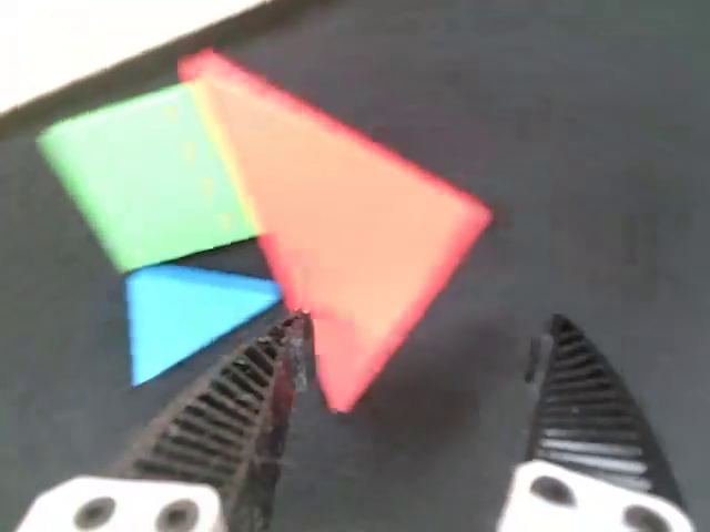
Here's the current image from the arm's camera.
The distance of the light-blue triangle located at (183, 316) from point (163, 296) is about 7 millimeters.
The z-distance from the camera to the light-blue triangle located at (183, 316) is 133 millimeters.
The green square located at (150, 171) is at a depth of 117 millimeters.
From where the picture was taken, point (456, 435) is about 167 millimeters away.
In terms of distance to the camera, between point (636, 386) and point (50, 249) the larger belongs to point (636, 386).
